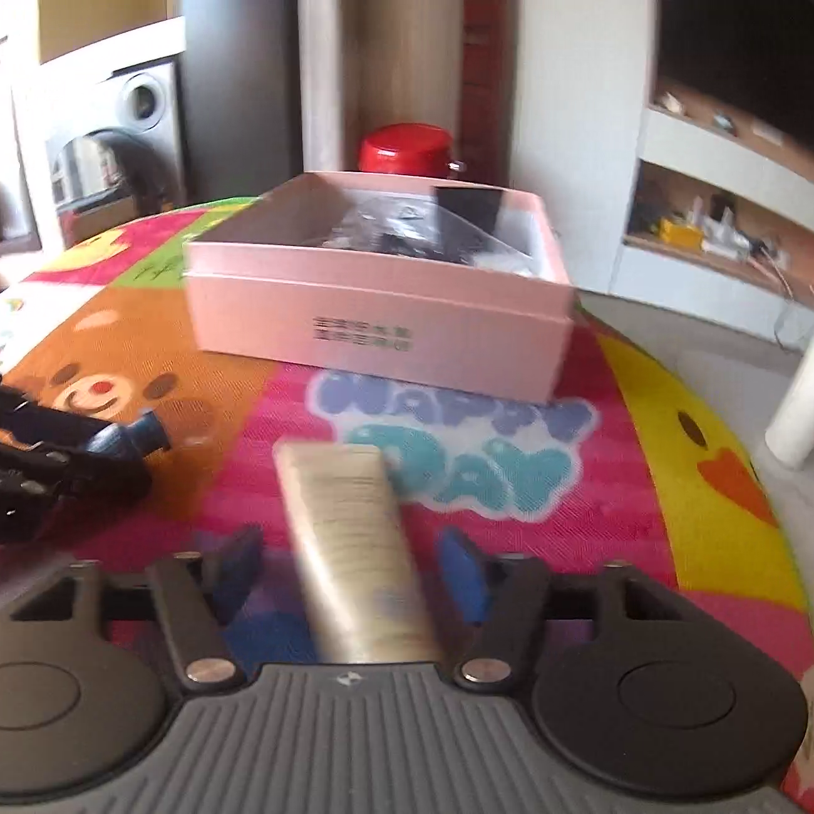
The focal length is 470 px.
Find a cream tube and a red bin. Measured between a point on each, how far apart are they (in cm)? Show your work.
Cream tube: at (365, 606), depth: about 11.8 cm
Red bin: at (397, 148), depth: about 101.2 cm
Difference across the image: about 73.9 cm
Depth difference = 101.2 - 11.8 = 89.4 cm
Total distance = sqrt(difference across the image^2 + depth difference^2) = sqrt(73.9^2 + 89.4^2) = 116.0 cm
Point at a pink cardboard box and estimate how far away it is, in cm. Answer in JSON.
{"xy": [268, 295], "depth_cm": 22.9}
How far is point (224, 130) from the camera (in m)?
1.079
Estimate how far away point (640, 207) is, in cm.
141.7
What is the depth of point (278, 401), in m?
0.232
